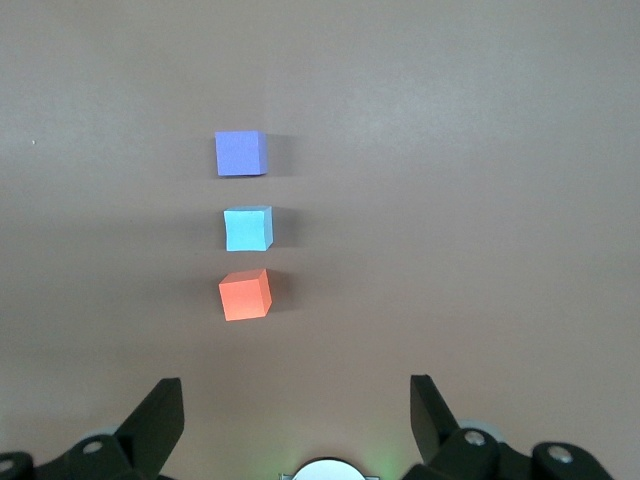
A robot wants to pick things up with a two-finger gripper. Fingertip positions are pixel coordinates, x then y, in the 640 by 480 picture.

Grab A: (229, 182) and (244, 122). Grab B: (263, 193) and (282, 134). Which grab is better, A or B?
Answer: A

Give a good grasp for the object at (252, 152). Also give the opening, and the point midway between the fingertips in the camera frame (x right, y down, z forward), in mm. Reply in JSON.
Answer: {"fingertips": [[243, 125], [243, 179]], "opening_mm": 76, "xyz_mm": [-114, -128, 558]}

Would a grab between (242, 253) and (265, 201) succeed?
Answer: Yes

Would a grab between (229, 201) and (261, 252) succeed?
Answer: Yes

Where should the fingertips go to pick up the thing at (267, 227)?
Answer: [[249, 197], [253, 255]]

